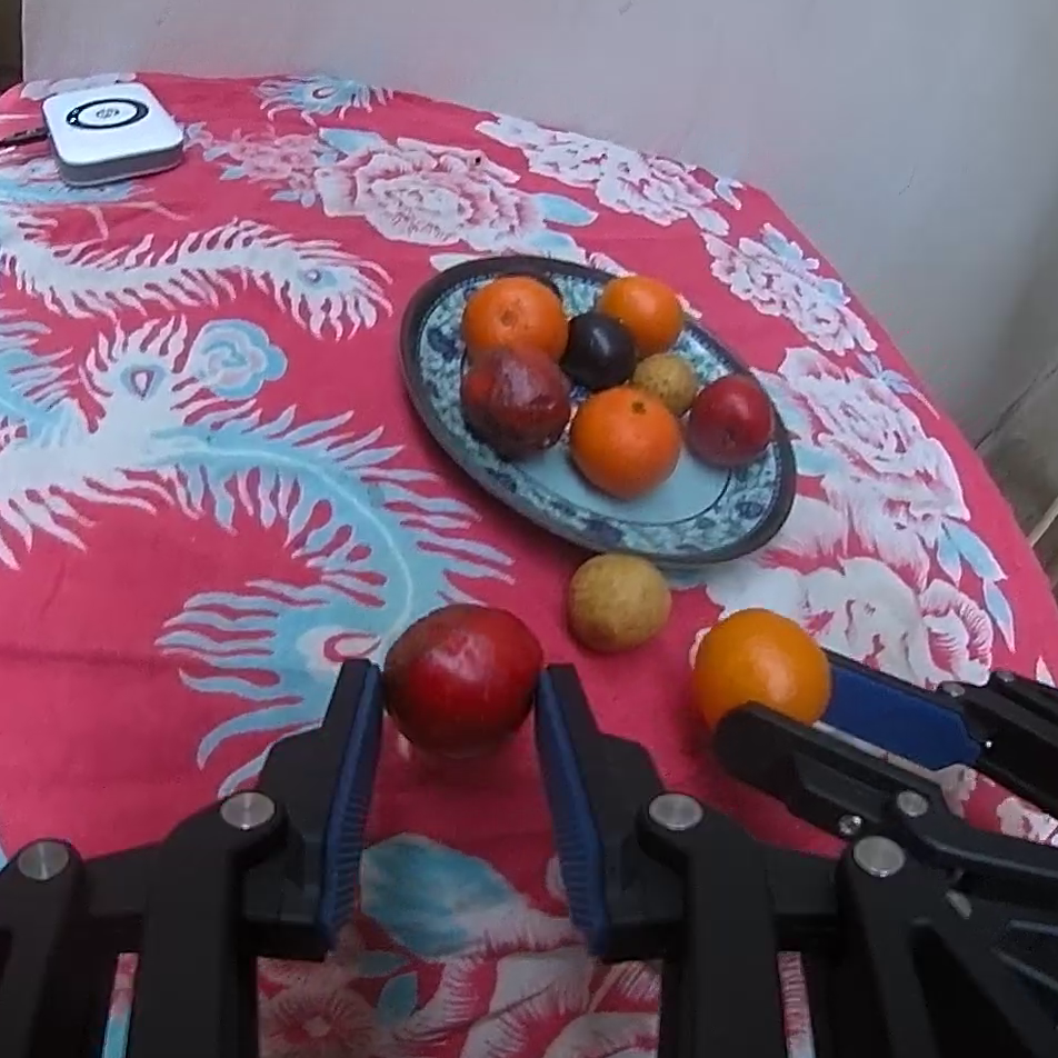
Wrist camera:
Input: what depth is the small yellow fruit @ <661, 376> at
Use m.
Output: approx. 0.223 metres
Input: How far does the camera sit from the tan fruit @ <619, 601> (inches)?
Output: approx. 6.4 inches
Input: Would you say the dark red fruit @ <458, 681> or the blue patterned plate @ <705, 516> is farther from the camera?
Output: the blue patterned plate
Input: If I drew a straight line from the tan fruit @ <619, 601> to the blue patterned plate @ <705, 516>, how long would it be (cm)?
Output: approx. 6.7 centimetres
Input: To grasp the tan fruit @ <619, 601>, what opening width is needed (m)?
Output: approx. 0.026 metres
